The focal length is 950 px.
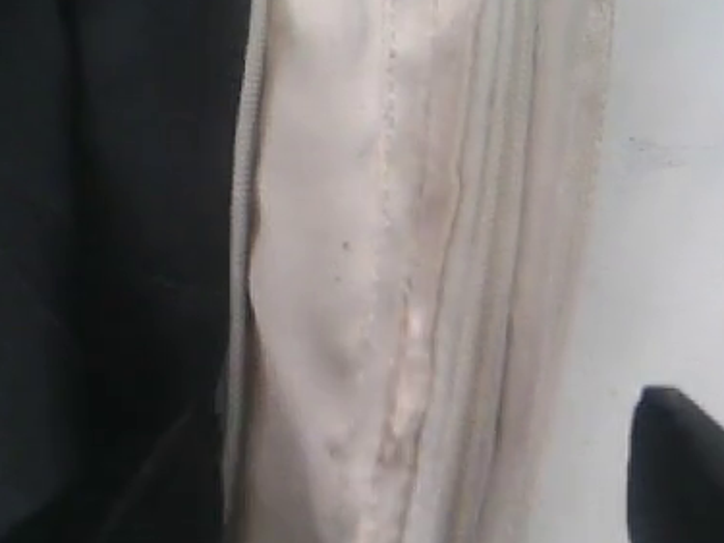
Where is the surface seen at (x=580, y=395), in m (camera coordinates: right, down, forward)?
(0.056, 0.031, 0.243)

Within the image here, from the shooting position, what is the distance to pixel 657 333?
0.805 feet

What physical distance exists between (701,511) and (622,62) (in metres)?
0.20

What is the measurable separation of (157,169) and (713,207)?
0.498 feet

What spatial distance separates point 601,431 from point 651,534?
0.13 meters

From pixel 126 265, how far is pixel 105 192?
2.2 cm

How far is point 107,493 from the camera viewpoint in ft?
0.30

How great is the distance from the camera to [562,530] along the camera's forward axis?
0.23 m

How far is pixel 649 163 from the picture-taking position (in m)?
0.26

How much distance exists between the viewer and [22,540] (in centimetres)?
8.5

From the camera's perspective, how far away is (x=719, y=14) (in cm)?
27.6

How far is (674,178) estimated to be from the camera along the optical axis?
260mm

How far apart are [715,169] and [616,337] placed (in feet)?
0.19

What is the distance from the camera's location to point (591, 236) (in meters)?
0.26

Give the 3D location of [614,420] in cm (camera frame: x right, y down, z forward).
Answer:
(6.3, 3.7, 23.9)

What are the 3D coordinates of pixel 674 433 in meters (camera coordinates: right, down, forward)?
(0.033, 0.017, 0.101)

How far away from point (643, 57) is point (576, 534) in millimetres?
137

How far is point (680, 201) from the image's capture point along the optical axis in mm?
257

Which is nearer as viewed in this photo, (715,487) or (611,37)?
(715,487)

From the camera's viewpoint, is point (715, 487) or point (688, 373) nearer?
point (715, 487)
